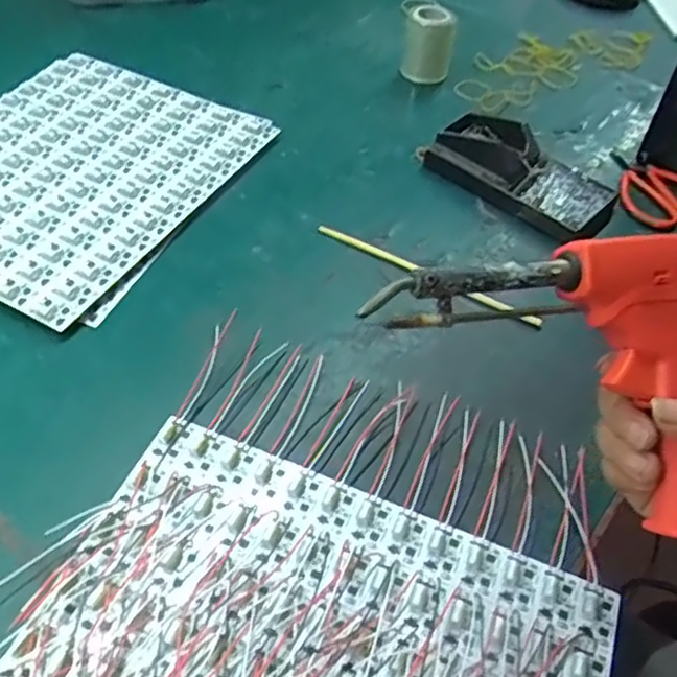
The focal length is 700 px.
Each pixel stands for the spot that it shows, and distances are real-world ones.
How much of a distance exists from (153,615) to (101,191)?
0.352 meters

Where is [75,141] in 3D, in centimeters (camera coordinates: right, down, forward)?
(-23.3, -17.4, 61.9)

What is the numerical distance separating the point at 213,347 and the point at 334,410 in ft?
0.336

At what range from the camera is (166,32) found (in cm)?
82.5

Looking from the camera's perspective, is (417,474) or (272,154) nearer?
(417,474)

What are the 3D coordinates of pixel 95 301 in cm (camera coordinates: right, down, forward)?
(-17.8, -2.7, 51.2)

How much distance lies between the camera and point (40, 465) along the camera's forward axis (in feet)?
1.407

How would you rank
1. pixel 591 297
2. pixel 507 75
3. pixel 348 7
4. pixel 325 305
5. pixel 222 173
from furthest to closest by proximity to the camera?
pixel 348 7, pixel 507 75, pixel 222 173, pixel 325 305, pixel 591 297

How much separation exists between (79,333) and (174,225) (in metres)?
0.123

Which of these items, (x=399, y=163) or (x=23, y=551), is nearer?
(x=23, y=551)

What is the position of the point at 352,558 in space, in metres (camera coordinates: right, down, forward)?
(0.008, 0.126, 0.399)

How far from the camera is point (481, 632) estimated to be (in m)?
0.381

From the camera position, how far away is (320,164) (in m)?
0.635

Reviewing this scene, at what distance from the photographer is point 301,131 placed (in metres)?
0.679

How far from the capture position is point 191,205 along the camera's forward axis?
0.577 meters

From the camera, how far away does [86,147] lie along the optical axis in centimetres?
61.5

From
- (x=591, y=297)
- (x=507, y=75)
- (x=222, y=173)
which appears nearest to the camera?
(x=591, y=297)

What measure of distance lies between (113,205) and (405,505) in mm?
340

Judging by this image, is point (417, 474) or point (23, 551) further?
point (417, 474)

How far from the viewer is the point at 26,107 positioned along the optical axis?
652mm

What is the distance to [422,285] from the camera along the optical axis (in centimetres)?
30.8

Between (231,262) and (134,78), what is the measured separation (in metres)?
0.274

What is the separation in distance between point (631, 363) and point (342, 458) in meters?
0.188
